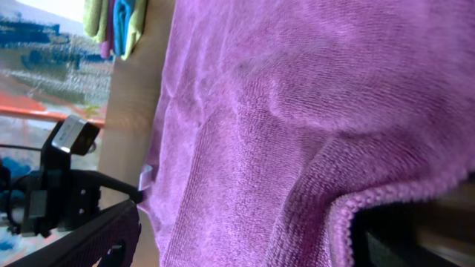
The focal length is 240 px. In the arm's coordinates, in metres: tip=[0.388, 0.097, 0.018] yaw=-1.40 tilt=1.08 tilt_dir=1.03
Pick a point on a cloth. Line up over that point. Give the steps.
Cloth: at (314, 126)
Where the gripper would land: (291, 213)
Gap right in the picture ≈ 0.018 m
Gap up in the picture ≈ 0.039 m
Picture right, in the arm's axes = (cos(yaw), sin(yaw)) = (cos(-1.40), sin(-1.40)) = (0.170, -0.985)
Picture up, in the arm's axes = (-sin(yaw), cos(yaw)) = (0.985, 0.170)
Move = gap right × picture right + gap up × picture up = 0.018 × (0.170, -0.985) + 0.039 × (0.985, 0.170) = (0.041, -0.011) m
Target = tip + move = (0.388, 0.097) + (0.041, -0.011) = (0.429, 0.086) m
Distance to move = √(0.041² + (-0.011)²) = 0.042 m
Lined up to begin with (within 0.02 m)? 0.042 ≥ 0.02, so no
